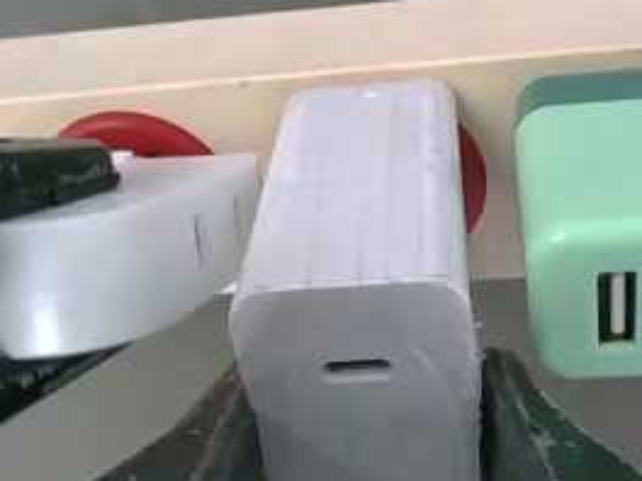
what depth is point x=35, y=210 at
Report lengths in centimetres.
11.8 centimetres.

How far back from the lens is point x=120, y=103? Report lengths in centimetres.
15.9 centimetres.

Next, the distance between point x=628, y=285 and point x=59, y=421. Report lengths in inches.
6.4 inches.

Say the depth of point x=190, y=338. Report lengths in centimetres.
22.7 centimetres.

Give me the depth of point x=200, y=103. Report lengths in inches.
6.2 inches.

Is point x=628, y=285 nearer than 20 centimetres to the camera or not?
Yes.

